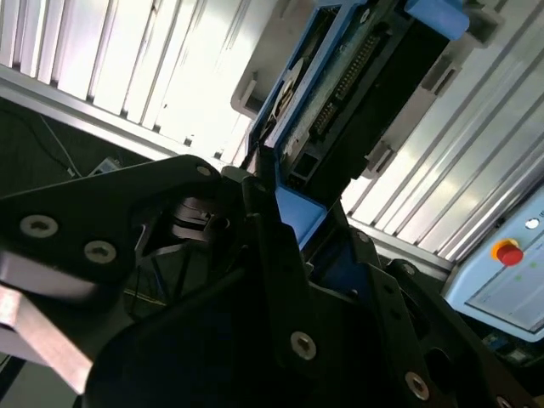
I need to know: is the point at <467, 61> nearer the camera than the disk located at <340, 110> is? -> No
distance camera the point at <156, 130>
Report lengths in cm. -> Approx. 41.0 centimetres
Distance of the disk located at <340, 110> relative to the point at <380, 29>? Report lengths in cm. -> Approx. 2.5 centimetres
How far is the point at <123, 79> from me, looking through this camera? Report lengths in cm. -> Approx. 37.7 centimetres
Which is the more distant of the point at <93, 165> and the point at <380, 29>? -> The point at <93, 165>
